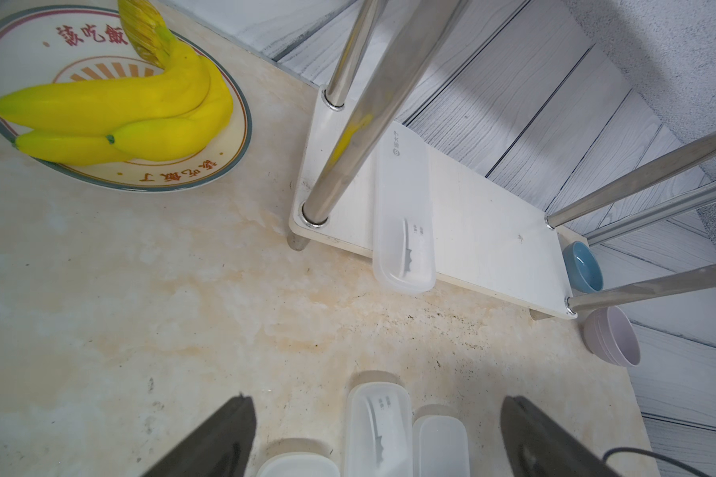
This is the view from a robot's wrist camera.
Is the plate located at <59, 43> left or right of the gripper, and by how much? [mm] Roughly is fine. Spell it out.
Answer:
Left two hundred eighty-six millimetres
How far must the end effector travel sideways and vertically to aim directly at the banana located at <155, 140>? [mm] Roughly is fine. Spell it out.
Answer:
Left one hundred seventy-eight millimetres; up sixty-seven millimetres
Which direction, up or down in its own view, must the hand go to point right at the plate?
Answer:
Up
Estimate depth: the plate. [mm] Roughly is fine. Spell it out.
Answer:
Two hundred forty-eight millimetres
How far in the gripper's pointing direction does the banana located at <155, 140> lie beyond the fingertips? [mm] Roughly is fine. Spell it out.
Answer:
One hundred seventy-four millimetres
